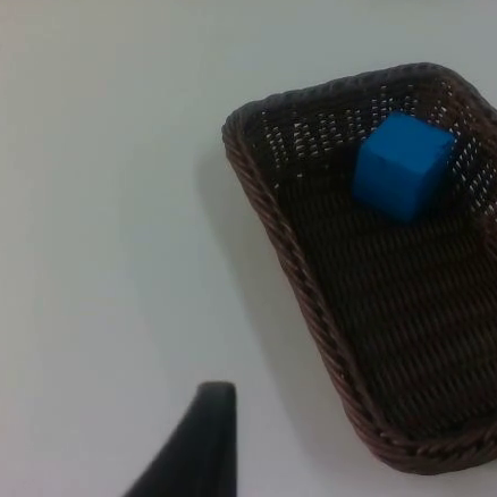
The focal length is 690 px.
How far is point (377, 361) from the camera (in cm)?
44.4
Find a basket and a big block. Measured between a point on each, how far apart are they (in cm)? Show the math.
Basket: pixel (288, 237), depth ≈ 43.4 cm
Big block: pixel (402, 166), depth ≈ 47.5 cm
Gap across the image ≈ 9.3 cm
Depth gap = 47.5 - 43.4 = 4.1 cm
Total distance = √(gap across the image² + depth gap²) = √(9.3² + 4.1²) = 10.2 cm
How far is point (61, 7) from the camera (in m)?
0.717
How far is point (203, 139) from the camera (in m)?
0.588
